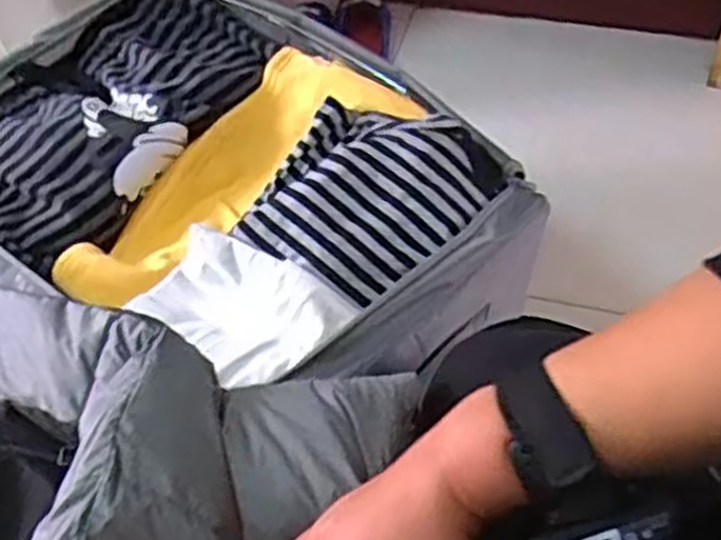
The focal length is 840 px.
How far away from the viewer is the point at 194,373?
1.760ft

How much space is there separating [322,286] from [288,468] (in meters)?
0.274

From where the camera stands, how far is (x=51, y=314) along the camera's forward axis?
583mm

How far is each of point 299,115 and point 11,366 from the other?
424 mm

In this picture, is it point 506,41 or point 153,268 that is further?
point 506,41

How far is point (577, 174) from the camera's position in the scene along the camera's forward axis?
56.13 inches

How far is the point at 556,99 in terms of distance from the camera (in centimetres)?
143.6

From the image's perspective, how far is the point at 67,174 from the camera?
33.39 inches

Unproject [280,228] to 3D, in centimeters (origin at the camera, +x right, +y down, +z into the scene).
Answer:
(-7.2, -3.7, 77.1)

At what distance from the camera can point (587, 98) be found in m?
1.431

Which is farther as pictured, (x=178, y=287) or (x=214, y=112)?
(x=214, y=112)

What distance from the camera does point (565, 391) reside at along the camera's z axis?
36.4 centimetres

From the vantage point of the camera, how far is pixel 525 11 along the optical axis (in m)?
1.488

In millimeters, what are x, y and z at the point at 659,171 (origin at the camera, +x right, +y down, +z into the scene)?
(504, -167, 1405)

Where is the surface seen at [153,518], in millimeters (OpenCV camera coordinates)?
(-109, 131, 444)

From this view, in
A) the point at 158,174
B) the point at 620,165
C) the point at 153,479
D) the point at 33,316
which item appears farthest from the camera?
the point at 620,165

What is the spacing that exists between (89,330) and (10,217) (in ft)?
1.151

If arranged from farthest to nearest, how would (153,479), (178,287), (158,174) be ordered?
(158,174) > (178,287) > (153,479)

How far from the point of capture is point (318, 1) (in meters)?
1.568

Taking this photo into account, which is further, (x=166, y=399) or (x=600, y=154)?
(x=600, y=154)

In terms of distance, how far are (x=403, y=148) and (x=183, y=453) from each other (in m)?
0.404

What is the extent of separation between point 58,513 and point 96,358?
127 mm

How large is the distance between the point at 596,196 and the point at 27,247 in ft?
3.093
